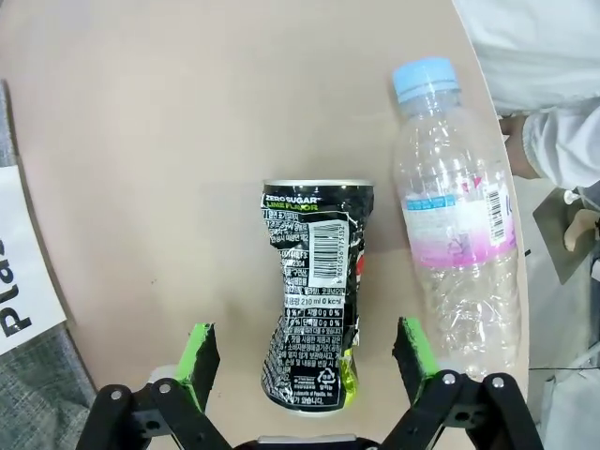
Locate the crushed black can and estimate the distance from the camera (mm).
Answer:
(314, 291), 143 mm
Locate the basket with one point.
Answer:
Basket not visible
